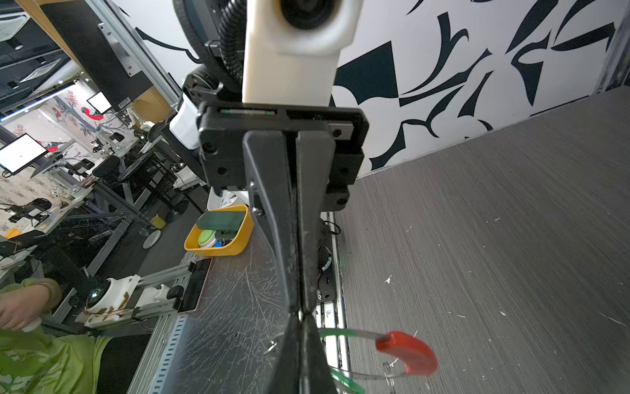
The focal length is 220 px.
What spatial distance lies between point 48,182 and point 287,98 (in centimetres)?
334.7

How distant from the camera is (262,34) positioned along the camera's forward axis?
0.080 meters

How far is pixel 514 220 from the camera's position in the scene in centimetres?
42.9

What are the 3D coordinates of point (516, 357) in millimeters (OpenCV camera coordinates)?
(313, 213, 318)

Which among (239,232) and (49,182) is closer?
(239,232)

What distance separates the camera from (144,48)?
0.535 meters

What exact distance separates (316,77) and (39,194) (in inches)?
141.45

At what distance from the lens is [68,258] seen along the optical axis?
2.234 ft

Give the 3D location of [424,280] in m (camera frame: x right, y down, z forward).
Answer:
(0.243, 0.149, 0.432)

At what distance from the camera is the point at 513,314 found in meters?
0.348

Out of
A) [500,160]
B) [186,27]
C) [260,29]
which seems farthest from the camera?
[500,160]

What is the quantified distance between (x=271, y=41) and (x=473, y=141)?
70.1 cm

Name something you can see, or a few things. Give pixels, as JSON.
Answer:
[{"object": "red sleeve", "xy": [407, 353]}]

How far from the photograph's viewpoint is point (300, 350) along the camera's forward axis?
0.071 meters

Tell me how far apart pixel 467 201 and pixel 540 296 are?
0.201 metres

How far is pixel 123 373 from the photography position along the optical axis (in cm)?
66.1

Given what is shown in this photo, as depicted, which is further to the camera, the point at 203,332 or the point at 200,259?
the point at 200,259

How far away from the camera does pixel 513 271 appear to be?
381mm
